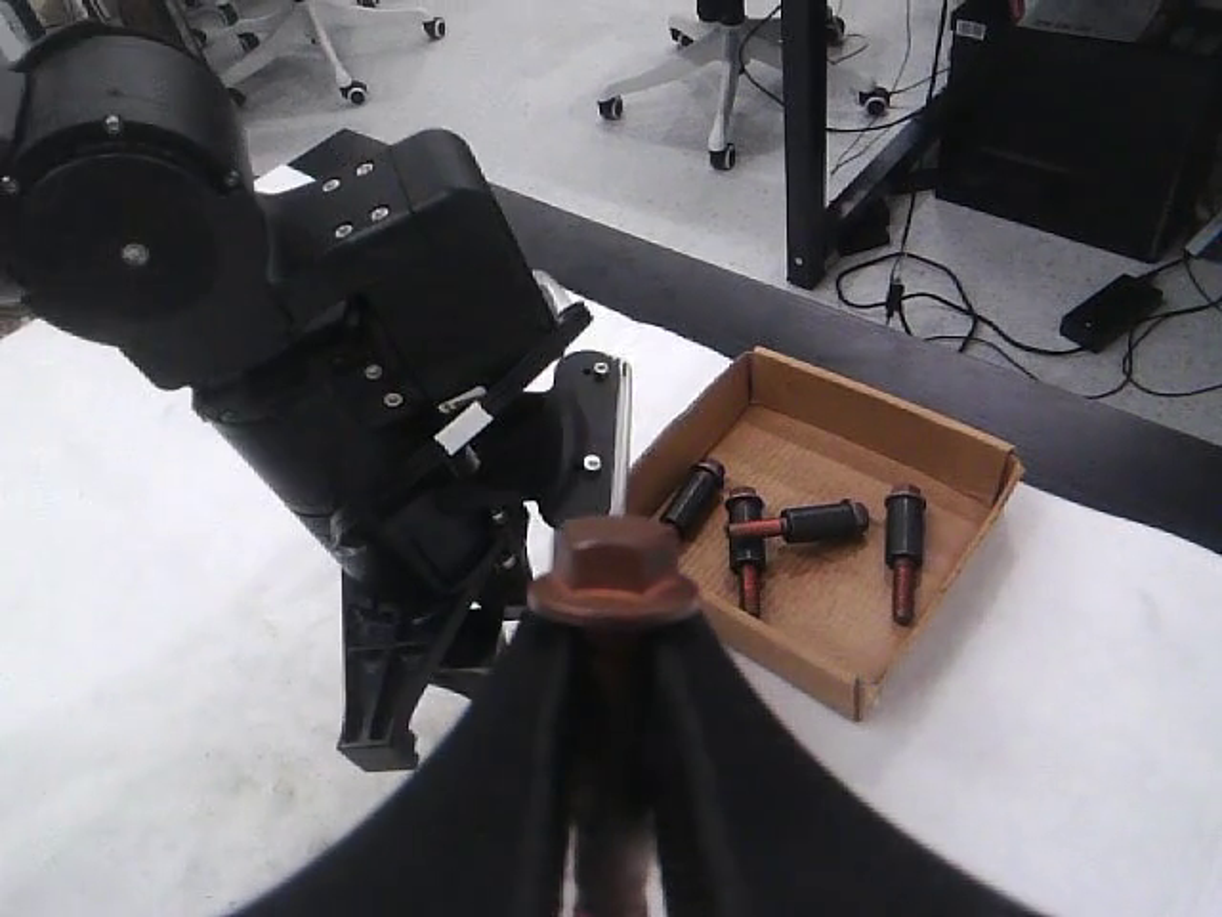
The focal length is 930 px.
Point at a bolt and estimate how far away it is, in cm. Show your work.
Position in the image: (905, 505)
Opposite edges: (901, 625), (907, 486)
Apparent span = √((907 − 901)² + (625 − 486)²) = 139 px
Physical span ≈ 7.2 cm
Depth = focal length × physical span ÷ apparent span = 930 × 7.2 ÷ 139 = 48.2 cm
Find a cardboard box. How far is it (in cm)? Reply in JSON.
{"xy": [795, 430], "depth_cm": 53.9}
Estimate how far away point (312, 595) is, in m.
0.515
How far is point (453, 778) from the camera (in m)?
0.078
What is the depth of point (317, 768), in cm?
44.6
